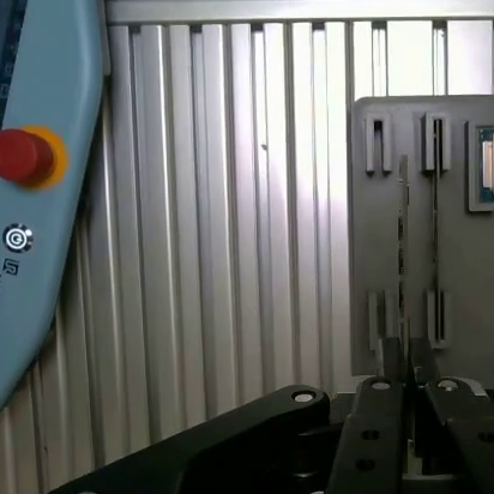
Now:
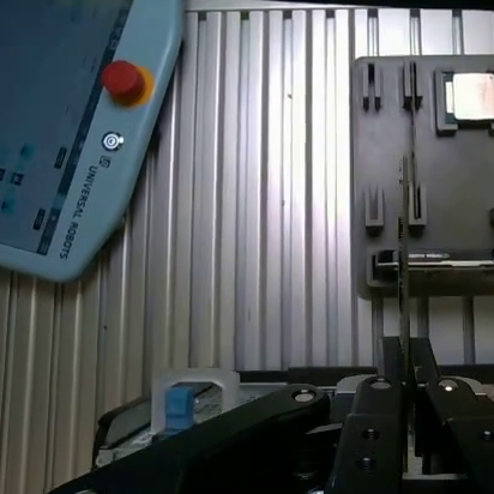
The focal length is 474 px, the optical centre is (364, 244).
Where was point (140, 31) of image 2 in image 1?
[40, 71]
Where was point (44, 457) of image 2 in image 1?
out of view
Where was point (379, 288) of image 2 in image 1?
hidden
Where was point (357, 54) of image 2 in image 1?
[358, 89]
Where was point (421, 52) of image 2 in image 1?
[447, 86]
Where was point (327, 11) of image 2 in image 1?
[315, 23]
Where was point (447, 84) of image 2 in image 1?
[485, 144]
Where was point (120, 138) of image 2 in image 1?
[29, 233]
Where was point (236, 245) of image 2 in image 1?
[202, 353]
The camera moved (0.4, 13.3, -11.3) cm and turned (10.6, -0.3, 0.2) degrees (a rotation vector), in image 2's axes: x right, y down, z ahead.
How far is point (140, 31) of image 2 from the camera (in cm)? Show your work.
Same point in image 1: (40, 71)
Lens distortion: too large to triangulate
Depth ≈ 39.8 cm
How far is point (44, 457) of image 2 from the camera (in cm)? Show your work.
Same point in image 1: out of view, so can't triangulate
Depth ≈ 39.6 cm
